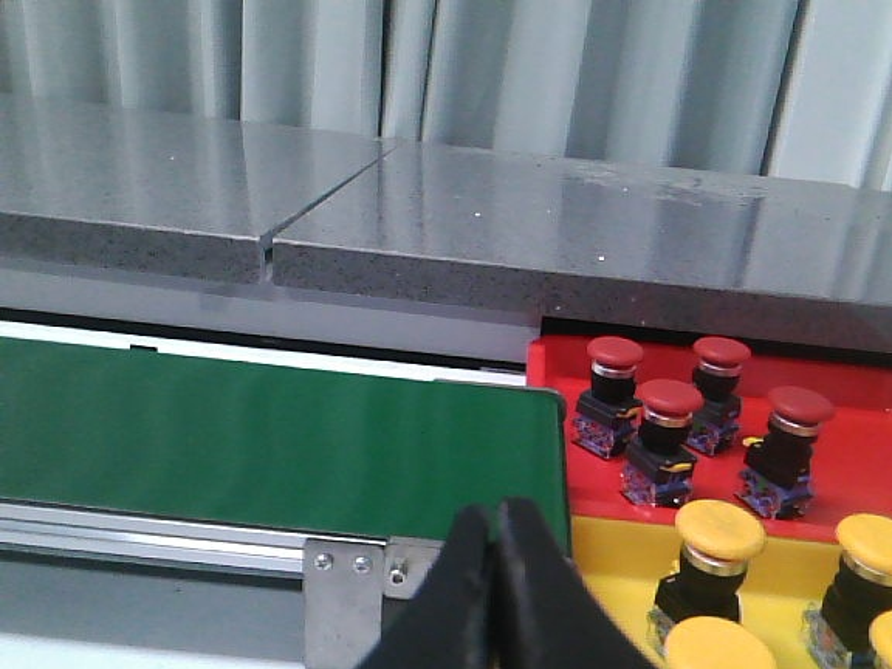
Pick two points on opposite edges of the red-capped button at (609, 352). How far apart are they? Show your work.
Actual size: about 3.6 cm
Opposite edges: (587, 352), (643, 352)
Apparent size = 643 - 587 = 56 px
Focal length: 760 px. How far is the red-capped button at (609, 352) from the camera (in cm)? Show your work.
Distance = focal length * actual size / apparent size = 760 * 3.6 / 56 = 48.9 cm
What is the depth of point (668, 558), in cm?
40.3
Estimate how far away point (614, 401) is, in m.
0.503
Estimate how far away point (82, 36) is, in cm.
126.4
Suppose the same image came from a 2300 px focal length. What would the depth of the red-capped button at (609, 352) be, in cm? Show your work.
Distance = focal length * actual size / apparent size = 2300 * 3.6 / 56 = 147.9 cm
